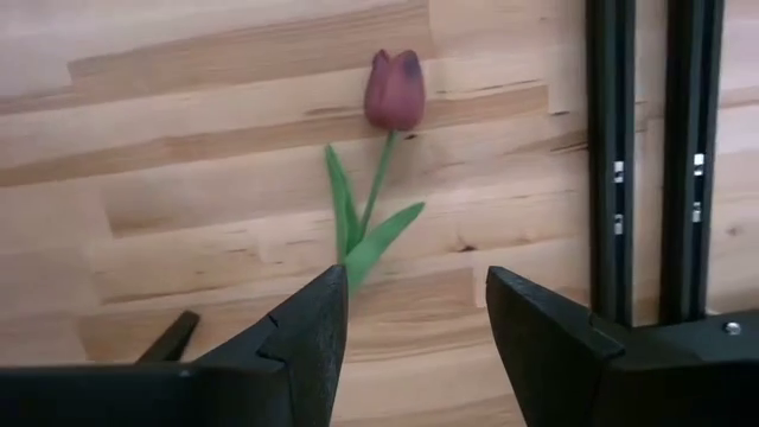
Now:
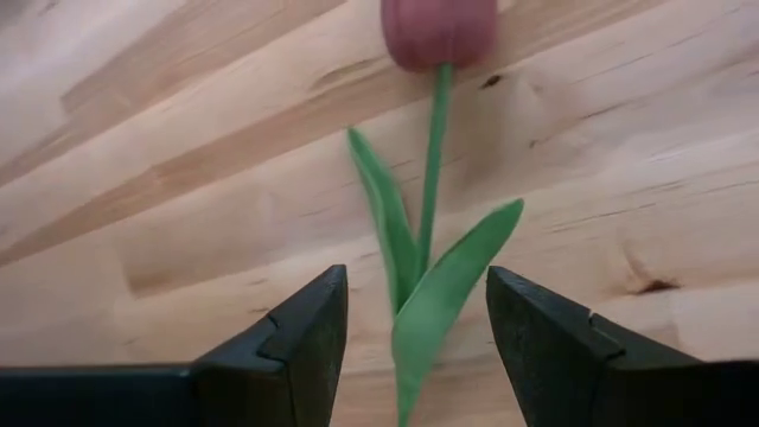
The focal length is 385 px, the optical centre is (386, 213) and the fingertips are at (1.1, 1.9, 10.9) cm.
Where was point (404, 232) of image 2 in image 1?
[350, 210]
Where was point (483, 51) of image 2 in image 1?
[414, 125]
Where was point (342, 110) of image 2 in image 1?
[321, 132]
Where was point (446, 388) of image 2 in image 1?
[358, 301]
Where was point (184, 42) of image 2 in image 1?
[208, 57]
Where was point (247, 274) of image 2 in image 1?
[230, 225]
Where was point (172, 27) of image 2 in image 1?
[202, 44]
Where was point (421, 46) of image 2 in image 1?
[389, 121]
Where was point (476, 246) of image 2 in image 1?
[396, 223]
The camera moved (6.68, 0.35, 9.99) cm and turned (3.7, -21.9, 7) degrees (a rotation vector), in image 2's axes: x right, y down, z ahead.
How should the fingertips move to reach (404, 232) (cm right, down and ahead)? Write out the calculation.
In image 1: (350, 210)
Lens distortion: small
Without the rotation = (350, 210) rotated by (-3.7, 21.9, -7) degrees = (502, 231)
Disparity in x = 502 - 404 = 98 px
Pixels from centre = 502 - 386 = 116 px
Depth = (focal length * move right - pixels from centre * move ahead) / disparity = (385 * 6.68 - 116 * 9.99) / 98 = (2571.8 - 1158.84) / 98 = 1412.96 / 98 = 14.4 cm
Right of the camera = (x - centre x) * depth / focal length = (404 - 386) * 14.4 / 385 = 0.7 cm
Down from the camera = (y - centre y) * depth / focal length = (232 - 213) * 14.4 / 385 = 0.7 cm
From the fingertips = (right, down, depth) - fingertips = (0.7, 0.7, 14.4) - (1.1, 1.9, 10.9) = (-0.4, -1.2, 3.5) cm
Between the fingers? no
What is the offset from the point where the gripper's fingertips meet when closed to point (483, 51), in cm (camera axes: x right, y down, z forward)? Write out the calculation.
In image 1: (414, 125)
Lens distortion: small
Without the rotation = (414, 125) rotated by (-3.7, 21.9, -7) degrees = (561, 131)
Disparity in y = 131 - 51 = 80 px
Pixels from centre = 131 - 213 = -82 px
Depth = (focal length * move down - pixels from centre * move ahead) / disparity = (385 * 0.35 - (-82) * 9.99) / 80 = (134.75 - (-819.18)) / 80 = 953.93 / 80 = 11.9 cm
Right of the camera = (x - centre x) * depth / focal length = (483 - 386) * 11.9 / 385 = 3.0 cm
Down from the camera = (y - centre y) * depth / focal length = (51 - 213) * 11.9 / 385 = -5.0 cm
From the fingertips = (right, down, depth) - fingertips = (3.0, -5.0, 11.9) - (1.1, 1.9, 10.9) = (1.9, -6.9, 1.0) cm
Between the fingers? no
